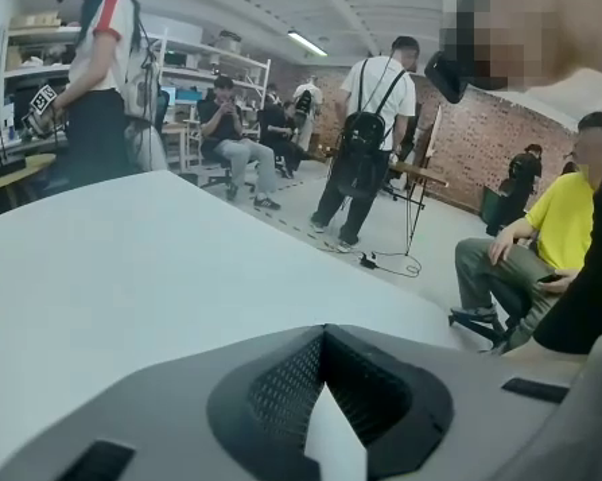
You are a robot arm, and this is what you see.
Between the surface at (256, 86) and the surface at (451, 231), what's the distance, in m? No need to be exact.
Approximately 4.15 meters.

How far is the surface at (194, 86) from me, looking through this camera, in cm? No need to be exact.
It's about 264 centimeters away.

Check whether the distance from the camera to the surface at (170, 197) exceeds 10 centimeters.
yes

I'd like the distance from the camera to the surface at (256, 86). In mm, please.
3197 millimeters, roughly.

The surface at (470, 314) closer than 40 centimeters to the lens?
no

